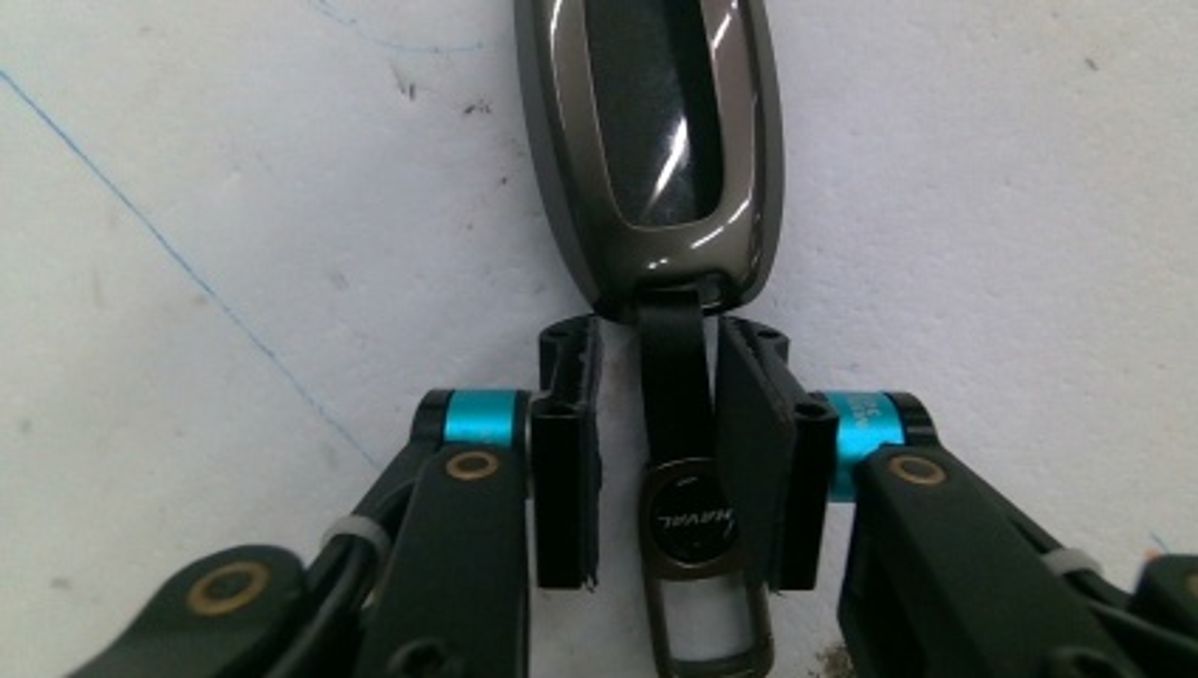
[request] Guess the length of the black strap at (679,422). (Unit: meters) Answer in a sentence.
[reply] In real life, the black strap at (679,422) is about 0.025 m long.
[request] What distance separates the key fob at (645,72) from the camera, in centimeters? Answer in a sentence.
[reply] The key fob at (645,72) lies at roughly 9.9 cm from the camera.
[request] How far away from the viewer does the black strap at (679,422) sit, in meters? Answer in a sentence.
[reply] In this image, the depth of the black strap at (679,422) is roughly 0.089 m.
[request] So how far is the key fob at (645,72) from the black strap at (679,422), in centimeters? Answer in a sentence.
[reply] Going straight from the key fob at (645,72) to the black strap at (679,422) covers 5.6 cm.
